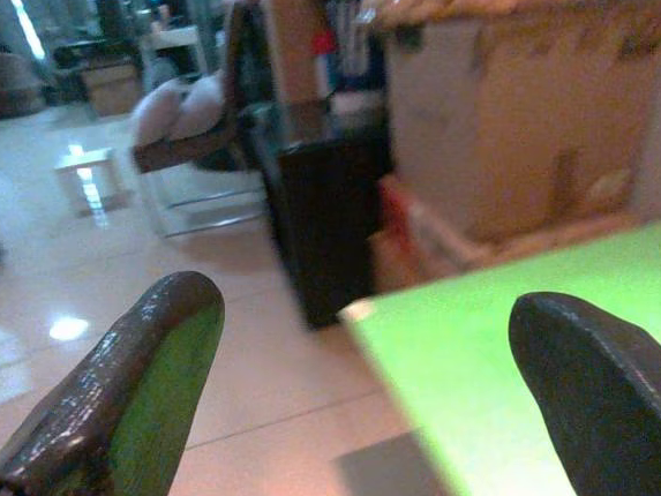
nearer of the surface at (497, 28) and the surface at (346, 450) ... The surface at (497, 28)
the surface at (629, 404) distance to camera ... 2.6 in
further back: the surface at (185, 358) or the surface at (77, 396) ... The surface at (185, 358)
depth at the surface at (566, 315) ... 3.3 in
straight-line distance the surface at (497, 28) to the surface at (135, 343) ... 27.3 in
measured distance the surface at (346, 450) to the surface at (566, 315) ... 38.4 in
